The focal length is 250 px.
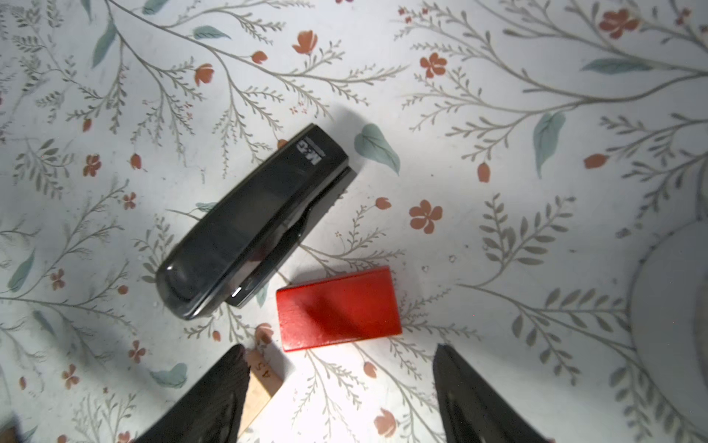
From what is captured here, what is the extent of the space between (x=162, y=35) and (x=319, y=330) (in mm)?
223

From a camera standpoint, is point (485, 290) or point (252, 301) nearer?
point (485, 290)

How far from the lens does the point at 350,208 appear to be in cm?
14.1

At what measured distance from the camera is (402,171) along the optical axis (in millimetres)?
138

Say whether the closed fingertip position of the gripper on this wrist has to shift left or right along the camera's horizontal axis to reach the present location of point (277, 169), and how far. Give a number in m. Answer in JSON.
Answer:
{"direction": "left", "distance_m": 0.030}

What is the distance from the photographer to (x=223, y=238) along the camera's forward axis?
0.342 feet

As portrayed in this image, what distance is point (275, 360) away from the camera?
140mm

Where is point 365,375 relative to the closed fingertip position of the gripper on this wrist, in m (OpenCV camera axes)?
(0.011, 0.026, 0.034)

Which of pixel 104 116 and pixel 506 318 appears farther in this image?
pixel 104 116

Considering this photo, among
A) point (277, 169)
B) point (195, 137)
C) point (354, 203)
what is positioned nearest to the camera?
point (277, 169)

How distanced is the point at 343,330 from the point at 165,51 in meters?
0.217

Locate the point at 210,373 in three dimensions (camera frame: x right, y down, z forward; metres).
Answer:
(-0.041, 0.045, 0.077)

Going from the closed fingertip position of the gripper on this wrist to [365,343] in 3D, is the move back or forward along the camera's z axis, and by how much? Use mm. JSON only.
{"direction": "forward", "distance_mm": 35}

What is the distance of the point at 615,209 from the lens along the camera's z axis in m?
0.116

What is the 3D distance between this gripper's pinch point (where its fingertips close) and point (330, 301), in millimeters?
30

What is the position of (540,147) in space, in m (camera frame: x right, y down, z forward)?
(0.100, -0.033, 0.126)

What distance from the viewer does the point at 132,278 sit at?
164 mm

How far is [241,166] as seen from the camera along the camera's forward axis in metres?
0.157

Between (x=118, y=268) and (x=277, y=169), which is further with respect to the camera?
(x=118, y=268)

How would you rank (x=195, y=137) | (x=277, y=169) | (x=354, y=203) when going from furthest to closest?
(x=195, y=137), (x=354, y=203), (x=277, y=169)

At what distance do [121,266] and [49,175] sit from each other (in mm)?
99

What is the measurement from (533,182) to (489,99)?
1.82 inches

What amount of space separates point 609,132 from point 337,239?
14.3cm

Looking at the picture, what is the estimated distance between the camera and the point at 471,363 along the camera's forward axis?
0.121m

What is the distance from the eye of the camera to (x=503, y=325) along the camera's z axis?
12.0 centimetres

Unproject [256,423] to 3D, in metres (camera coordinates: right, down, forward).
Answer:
(-0.048, 0.107, 0.138)

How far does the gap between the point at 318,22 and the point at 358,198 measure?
110 millimetres
